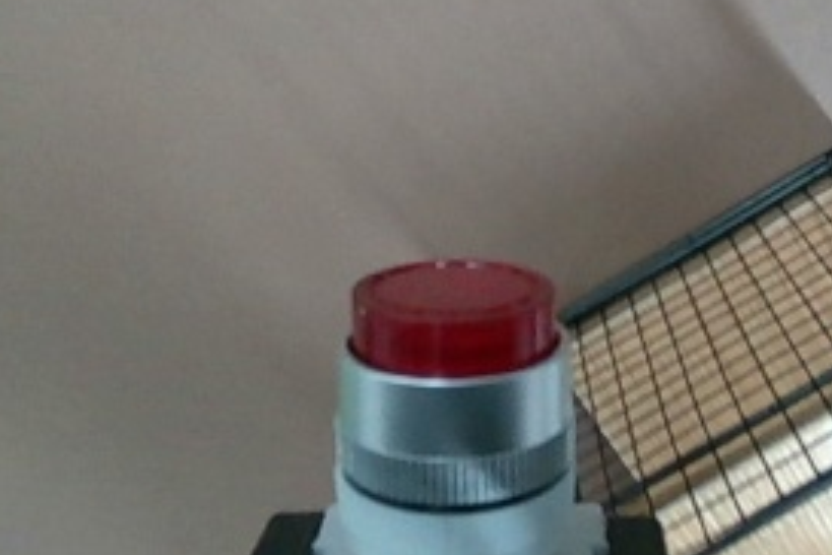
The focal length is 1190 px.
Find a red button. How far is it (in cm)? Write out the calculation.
Position in the image: (428, 318)
Endpoints: (355, 318), (553, 318)
Size in the image = 553 - 355 = 198 px
Real size: about 2.3 cm
Distance = focal length * real size / size in the image = 1190 * 2.3 / 198 = 13.8 cm
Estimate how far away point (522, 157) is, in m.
0.509
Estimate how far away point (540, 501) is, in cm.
13.4
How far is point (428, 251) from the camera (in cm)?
51.9
